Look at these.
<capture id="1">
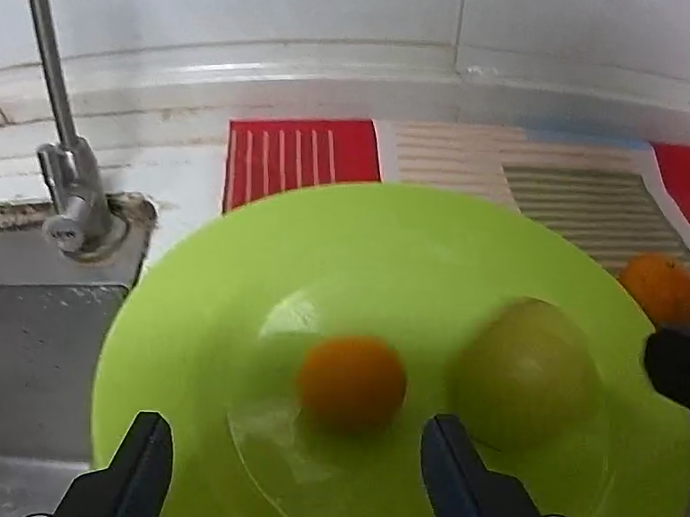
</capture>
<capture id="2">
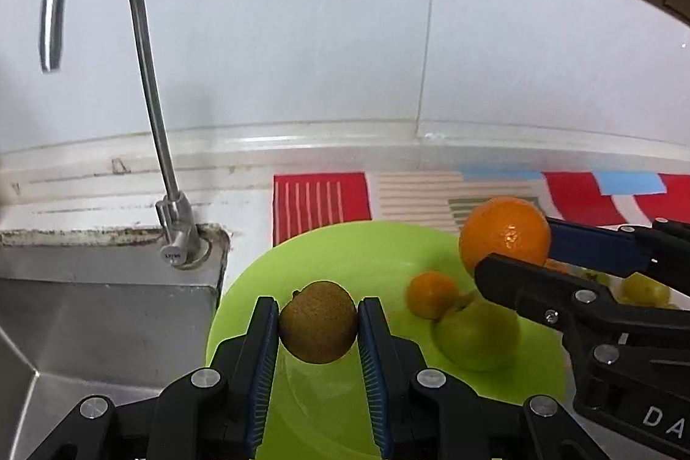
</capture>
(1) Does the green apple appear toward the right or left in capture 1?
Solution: right
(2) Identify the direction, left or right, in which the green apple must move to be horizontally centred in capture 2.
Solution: left
